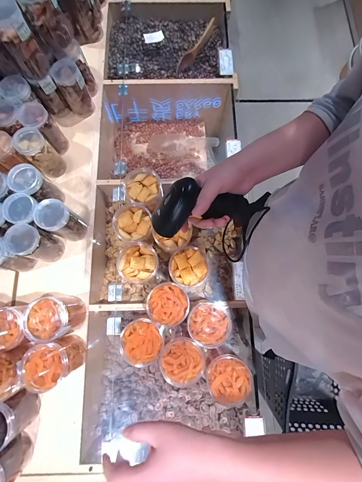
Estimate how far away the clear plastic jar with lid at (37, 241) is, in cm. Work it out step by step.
Opposite edges: (2, 237), (64, 250)
Physical size ~ 14.3 cm
Size in the image = sqrt((64 - 2)**2 + (250 - 237)**2) = 63 px
Focal length ~ 230 px
Distance from the camera = focal length * physical size / size in the image = 230 * 14.3 / 63 = 52.2 cm
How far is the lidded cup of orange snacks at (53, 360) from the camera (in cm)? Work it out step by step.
Opposite edges: (23, 385), (82, 339)
Physical size ~ 15.7 cm
Size in the image = sqrt((82 - 23)**2 + (385 - 339)**2) = 75 px
Distance from the camera = focal length * physical size / size in the image = 230 * 15.7 / 75 = 48.1 cm
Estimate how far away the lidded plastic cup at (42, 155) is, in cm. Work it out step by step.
Opposite edges: (18, 130), (62, 175)
Physical size ~ 15.8 cm
Size in the image = sqrt((62 - 18)**2 + (175 - 130)**2) = 63 px
Distance from the camera = focal length * physical size / size in the image = 230 * 15.8 / 63 = 57.7 cm
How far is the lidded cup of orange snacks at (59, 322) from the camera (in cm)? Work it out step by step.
Opposite edges: (23, 326), (85, 305)
Physical size ~ 14.2 cm
Size in the image = sqrt((85 - 23)**2 + (326 - 305)**2) = 65 px
Distance from the camera = focal length * physical size / size in the image = 230 * 14.2 / 65 = 50.2 cm
